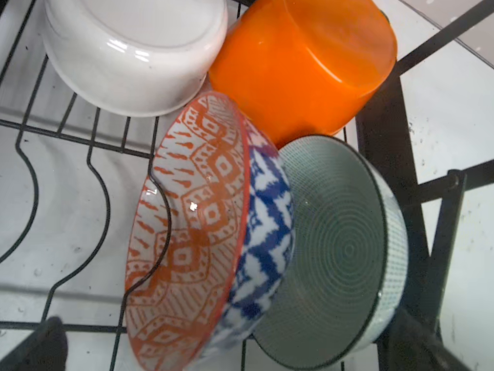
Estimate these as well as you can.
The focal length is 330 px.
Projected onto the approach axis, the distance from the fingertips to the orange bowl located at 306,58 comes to 12.1 cm.
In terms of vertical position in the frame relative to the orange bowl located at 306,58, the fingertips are further down.
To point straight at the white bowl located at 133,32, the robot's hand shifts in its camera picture up.
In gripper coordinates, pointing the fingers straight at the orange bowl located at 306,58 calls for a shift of 4.4 cm to the right and 4.5 cm up.
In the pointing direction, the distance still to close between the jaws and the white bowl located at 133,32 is 11.3 cm.
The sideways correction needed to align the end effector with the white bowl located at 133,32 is 4.7 cm to the left.
